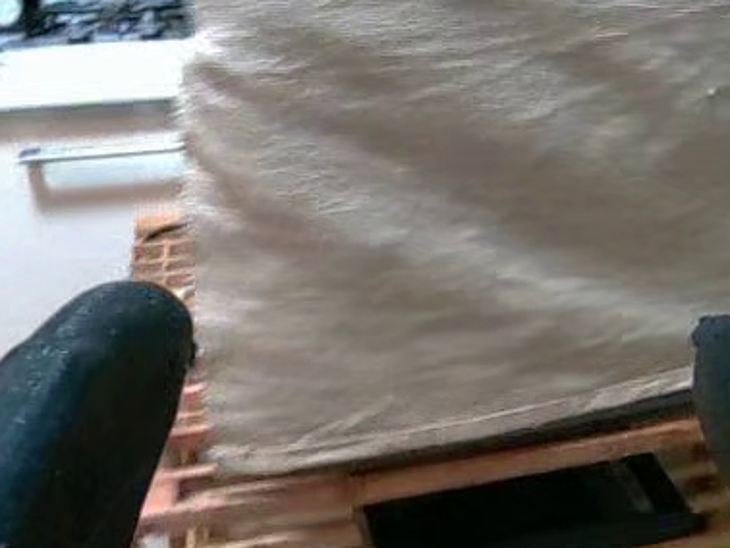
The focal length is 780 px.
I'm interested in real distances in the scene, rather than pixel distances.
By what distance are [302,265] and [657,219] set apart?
19.4cm

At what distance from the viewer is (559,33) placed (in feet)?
1.187

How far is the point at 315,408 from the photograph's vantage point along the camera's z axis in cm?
42.9

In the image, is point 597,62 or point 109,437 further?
point 597,62

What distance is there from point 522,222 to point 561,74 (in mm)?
77

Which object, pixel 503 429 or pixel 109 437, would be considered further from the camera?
pixel 503 429

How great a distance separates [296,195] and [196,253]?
6.0 centimetres

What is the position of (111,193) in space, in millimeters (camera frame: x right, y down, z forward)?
(-269, -85, 830)

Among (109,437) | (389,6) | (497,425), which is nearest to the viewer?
(109,437)

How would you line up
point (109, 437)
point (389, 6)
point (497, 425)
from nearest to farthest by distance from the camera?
1. point (109, 437)
2. point (389, 6)
3. point (497, 425)

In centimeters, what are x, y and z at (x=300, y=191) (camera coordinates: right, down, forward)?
(-3.1, -3.9, 37.7)

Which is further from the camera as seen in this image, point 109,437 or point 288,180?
point 288,180

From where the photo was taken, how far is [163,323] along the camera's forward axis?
9.2 cm

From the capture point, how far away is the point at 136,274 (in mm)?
741

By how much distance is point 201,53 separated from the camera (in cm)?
34.7

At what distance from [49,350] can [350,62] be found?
0.297m

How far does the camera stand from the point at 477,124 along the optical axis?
14.70 inches

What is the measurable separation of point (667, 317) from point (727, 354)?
15.13 inches

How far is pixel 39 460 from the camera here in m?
0.064

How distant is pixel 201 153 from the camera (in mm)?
366

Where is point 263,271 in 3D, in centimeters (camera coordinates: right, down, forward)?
(-5.1, -0.1, 39.4)

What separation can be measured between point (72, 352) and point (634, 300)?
16.05 inches

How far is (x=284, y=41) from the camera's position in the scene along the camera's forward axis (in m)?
0.346
